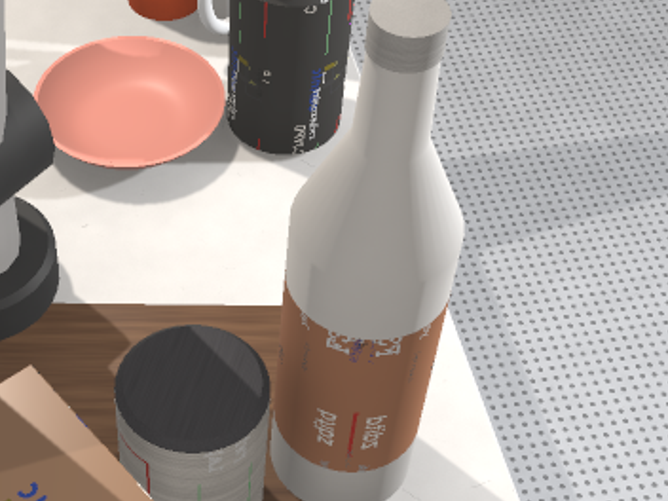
less depth (the jar located at (289, 29) vs pixel (348, 479))	pixel (348, 479)
range the jar located at (289, 29) to pixel (164, 145) (centimeters)	13.0
nearest pick (pixel (164, 145), pixel (629, 222))	pixel (164, 145)
lens-to-pixel (19, 270) distance (centimeters)	75.0
range to pixel (336, 73) (centimeters)	83.9
pixel (179, 52) distance from viewpoint (centimeters)	90.4
pixel (198, 25) depth (from camera) (centimeters)	95.9
